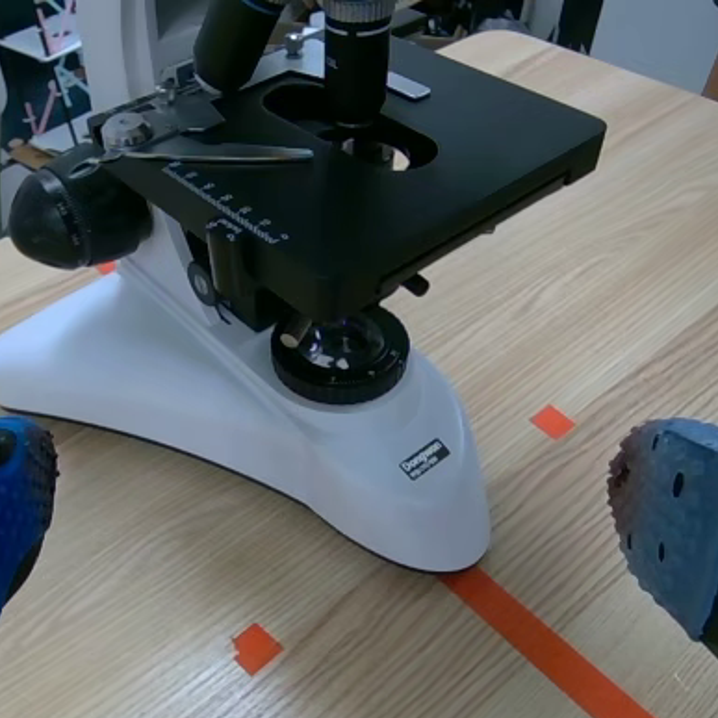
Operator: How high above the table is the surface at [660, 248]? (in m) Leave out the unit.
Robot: 0.000
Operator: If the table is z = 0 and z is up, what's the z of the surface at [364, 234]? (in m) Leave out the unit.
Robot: 0.184
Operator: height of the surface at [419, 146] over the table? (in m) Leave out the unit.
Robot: 0.182
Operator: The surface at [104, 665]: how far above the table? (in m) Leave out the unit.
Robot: 0.000
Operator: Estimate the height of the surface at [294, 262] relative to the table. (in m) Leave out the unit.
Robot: 0.183
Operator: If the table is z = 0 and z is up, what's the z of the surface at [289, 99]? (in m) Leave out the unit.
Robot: 0.181
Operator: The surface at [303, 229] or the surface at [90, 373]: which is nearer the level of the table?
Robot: surface at [90, 373]
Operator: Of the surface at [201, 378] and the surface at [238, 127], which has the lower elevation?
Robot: surface at [201, 378]
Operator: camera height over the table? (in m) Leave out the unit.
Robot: 0.313
